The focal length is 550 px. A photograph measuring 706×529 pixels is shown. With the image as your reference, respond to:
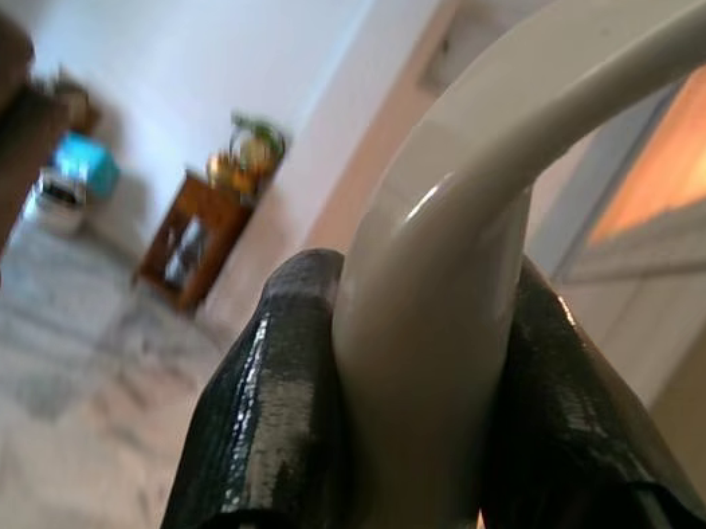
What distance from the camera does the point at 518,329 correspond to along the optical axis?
0.221 feet

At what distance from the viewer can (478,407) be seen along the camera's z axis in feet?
0.216

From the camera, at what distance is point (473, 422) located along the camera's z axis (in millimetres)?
67

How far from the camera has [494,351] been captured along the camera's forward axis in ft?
0.204

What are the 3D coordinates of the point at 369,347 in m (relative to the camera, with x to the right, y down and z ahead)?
(0.002, 0.010, 0.063)

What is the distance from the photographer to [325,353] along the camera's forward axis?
6.7 cm

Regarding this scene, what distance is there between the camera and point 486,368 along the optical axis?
0.063 metres

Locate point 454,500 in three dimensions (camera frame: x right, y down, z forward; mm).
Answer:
(13, 31, 72)

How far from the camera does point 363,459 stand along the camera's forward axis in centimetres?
6.5

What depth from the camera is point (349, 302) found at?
65 millimetres

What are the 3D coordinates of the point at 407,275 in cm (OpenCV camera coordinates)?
(0.6, 0.1, 5.7)

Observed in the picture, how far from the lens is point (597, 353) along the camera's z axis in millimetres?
63

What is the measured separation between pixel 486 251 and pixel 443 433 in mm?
24
